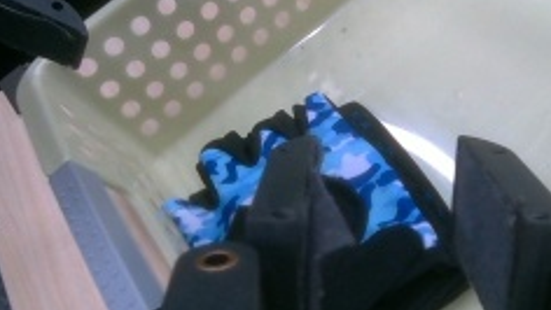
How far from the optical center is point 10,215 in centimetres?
31.2

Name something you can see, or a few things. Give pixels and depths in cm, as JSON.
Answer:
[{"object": "glove", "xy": [360, 178], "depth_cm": 20.6}]

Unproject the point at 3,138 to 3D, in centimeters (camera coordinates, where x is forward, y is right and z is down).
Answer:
(35.0, -17.3, -1.1)

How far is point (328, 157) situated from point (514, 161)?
5.21 inches

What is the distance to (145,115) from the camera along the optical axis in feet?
0.87

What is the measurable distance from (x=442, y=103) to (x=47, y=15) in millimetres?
167

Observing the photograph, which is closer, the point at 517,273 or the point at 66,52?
the point at 517,273

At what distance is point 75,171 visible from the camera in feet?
0.61

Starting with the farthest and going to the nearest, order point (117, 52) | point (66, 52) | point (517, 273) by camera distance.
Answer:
point (117, 52), point (66, 52), point (517, 273)

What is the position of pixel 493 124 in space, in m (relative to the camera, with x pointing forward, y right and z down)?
(0.220, 0.099, -0.014)

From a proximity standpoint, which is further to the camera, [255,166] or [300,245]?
[255,166]

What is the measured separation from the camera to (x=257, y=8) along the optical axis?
0.27m

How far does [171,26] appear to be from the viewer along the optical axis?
0.25 metres

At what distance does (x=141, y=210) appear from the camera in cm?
20.8

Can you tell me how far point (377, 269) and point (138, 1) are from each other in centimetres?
15.6

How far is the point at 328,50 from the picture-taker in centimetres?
28.1

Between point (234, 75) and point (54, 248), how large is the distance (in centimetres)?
13.2

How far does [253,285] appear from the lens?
6.5 centimetres
